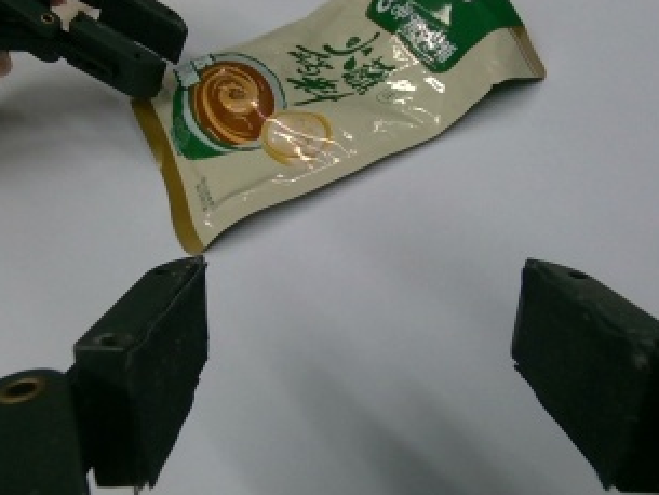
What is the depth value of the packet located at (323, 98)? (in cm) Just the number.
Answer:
21
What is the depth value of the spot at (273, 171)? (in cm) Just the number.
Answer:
19
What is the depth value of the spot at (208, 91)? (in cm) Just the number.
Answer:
22
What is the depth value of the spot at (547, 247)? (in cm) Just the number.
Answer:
16
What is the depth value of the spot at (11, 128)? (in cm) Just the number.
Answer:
27
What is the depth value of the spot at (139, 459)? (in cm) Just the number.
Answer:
7
